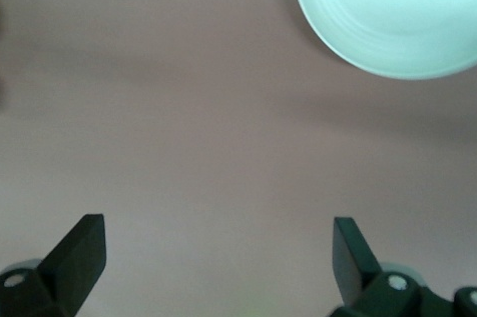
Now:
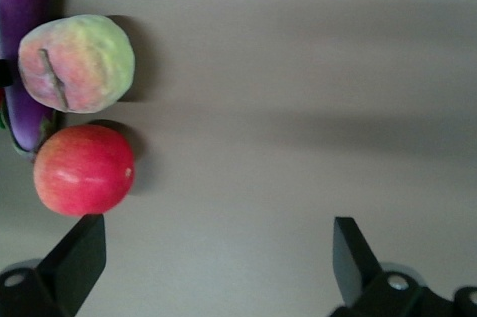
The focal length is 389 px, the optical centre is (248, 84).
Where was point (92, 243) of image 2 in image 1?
on the gripper
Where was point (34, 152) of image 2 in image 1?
out of view
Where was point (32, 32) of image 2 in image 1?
out of view
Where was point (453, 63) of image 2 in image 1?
[185, 30]
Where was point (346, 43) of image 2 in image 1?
[118, 10]
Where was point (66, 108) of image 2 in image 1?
out of view
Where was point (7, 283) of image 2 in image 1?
on the gripper
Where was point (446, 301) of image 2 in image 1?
on the gripper
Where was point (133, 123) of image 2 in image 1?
out of view
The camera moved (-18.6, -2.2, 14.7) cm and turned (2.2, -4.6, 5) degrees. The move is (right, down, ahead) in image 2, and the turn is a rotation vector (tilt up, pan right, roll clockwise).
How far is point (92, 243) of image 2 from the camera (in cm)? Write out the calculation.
Same point in image 1: it moves with the camera, so can't triangulate
Depth ≈ 13.9 cm
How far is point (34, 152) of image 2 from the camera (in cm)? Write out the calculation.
Same point in image 1: out of view, so can't triangulate
Depth ≈ 33.1 cm
